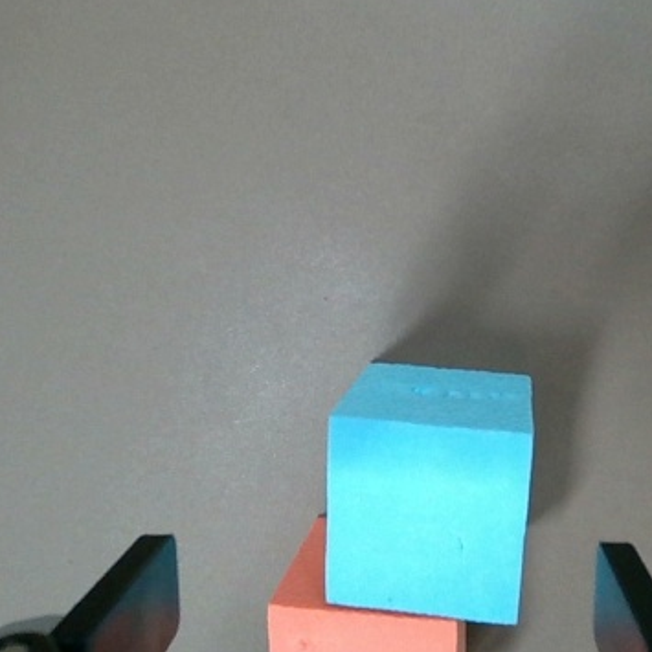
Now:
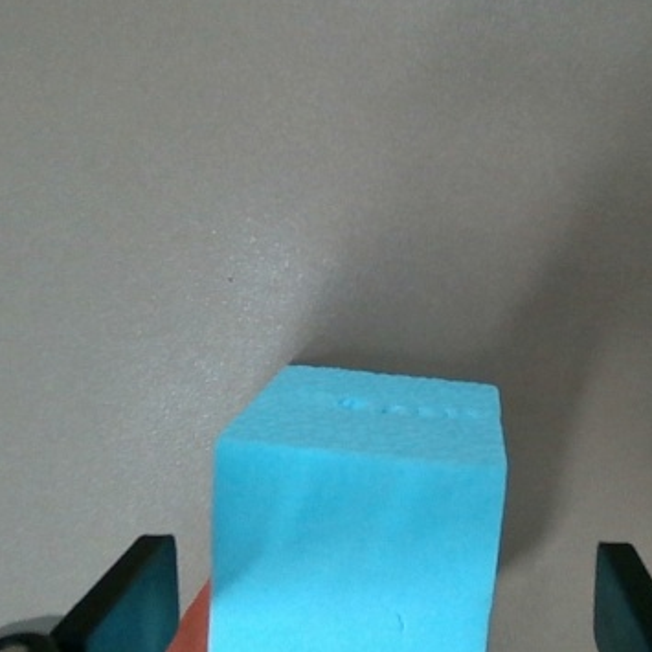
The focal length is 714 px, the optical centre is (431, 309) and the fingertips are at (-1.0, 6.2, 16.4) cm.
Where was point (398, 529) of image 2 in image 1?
[457, 478]
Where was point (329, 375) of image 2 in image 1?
[402, 370]
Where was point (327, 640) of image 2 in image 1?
[409, 557]
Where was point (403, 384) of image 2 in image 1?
[458, 376]
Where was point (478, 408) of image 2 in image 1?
[515, 392]
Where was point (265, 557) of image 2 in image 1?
[364, 498]
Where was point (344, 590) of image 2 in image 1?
[420, 521]
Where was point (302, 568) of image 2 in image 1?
[390, 506]
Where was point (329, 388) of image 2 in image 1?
[403, 379]
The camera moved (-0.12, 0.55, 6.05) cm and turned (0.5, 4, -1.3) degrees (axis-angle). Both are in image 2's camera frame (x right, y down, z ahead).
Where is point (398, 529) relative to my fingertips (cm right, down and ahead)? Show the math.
In image 1: (457, 478)
Lens distortion: small
With the camera's turn undone = (457, 478) rotated by (-0.5, -4, 1.3) degrees = (403, 485)
Shift in y = 485 - 529 = -44 px
Pixels from centre = 485 - 309 = 176 px
Depth = (focal length × move down - pixels from centre × move ahead) / shift = (714 × 0.55 - 176 × 6.05) / (-44) = (392.7 - 1064.8) / (-44) = -672.1 / (-44) = 15.3 cm
Right of the camera = (x - centre x) × depth / focal length = (398 - 431) × 15.3 / 714 = -0.7 cm
Down from the camera = (y - centre y) × depth / focal length = (529 - 309) × 15.3 / 714 = 4.7 cm
From the fingertips = (right, down, depth) - fingertips = (-0.7, 4.7, 15.3) - (-1.0, 6.2, 16.4) = (0.3, -1.5, -1.1) cm
Is that point where the fingertips would close? maybe
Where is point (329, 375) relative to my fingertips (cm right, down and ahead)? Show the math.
In image 1: (402, 370)
Lens distortion: small
With the camera's turn undone = (402, 370) rotated by (-0.5, -4, 1.3) degrees = (350, 375)
Shift in x = 350 - 329 = 21 px
Pixels from centre = 350 - 431 = -81 px
Depth = (focal length × move right - pixels from centre × move ahead) / shift = (714 × (-0.12) - (-81) × 6.05) / 21 = (-85.68 - (-490.05)) / 21 = 404.37 / 21 = 19.3 cm
Right of the camera = (x - centre x) × depth / focal length = (329 - 431) × 19.3 / 714 = -2.8 cm
Down from the camera = (y - centre y) × depth / focal length = (375 - 309) × 19.3 / 714 = 1.8 cm
From the fingertips = (right, down, depth) - fingertips = (-2.8, 1.8, 19.3) - (-1.0, 6.2, 16.4) = (-1.8, -4.4, 2.9) cm
Is that point where the fingertips would close? no
